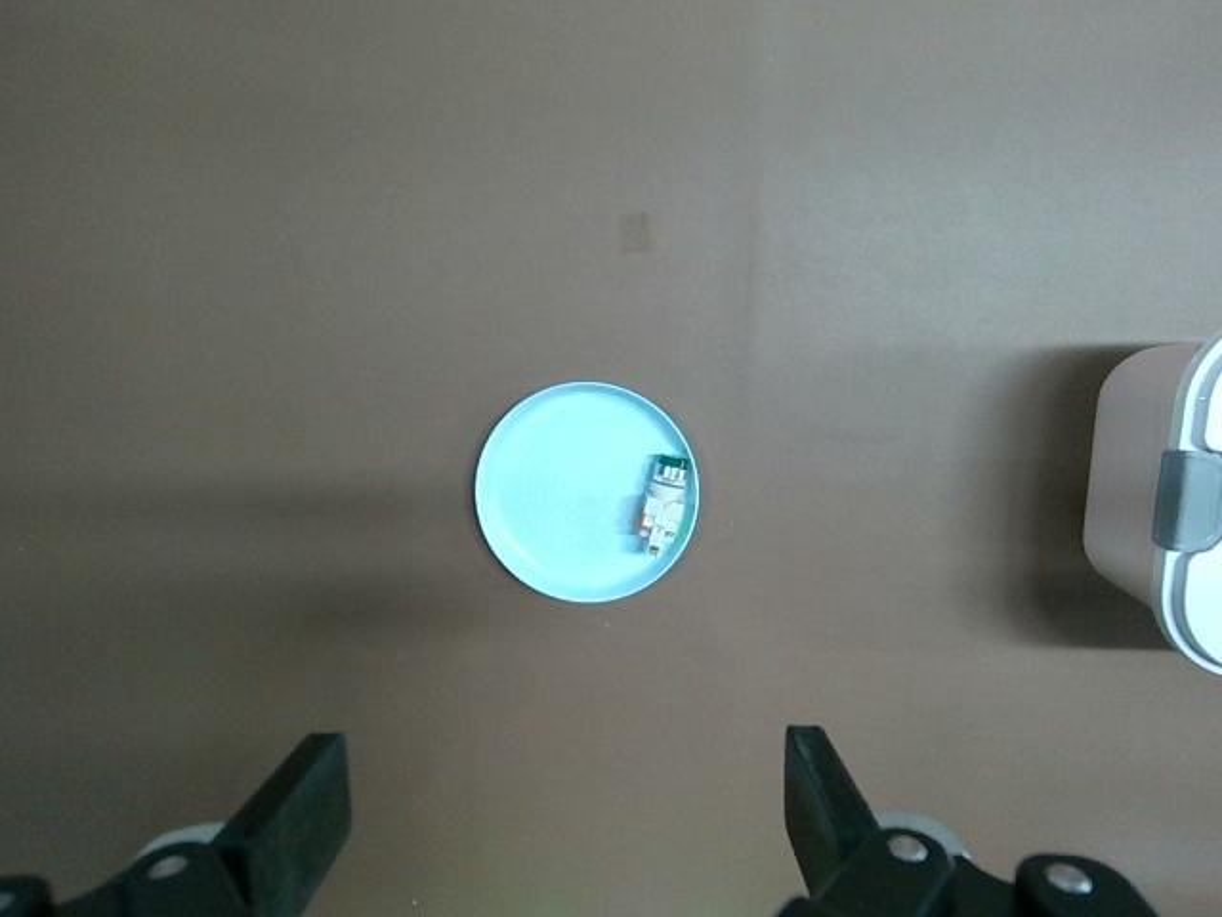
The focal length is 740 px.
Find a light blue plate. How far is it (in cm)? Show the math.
Position in the image: (566, 497)
Opposite edges: (474, 492), (699, 492)
Apparent size = 699 - 474 = 225 px
Actual size ≈ 18.8 cm
Distance from the camera = focal length × actual size / apparent size = 740 × 18.8 / 225 = 61.8 cm
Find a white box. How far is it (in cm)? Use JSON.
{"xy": [1163, 497], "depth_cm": 47.2}
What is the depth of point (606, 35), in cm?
57.5
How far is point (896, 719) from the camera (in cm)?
64.9
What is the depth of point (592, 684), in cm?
65.4
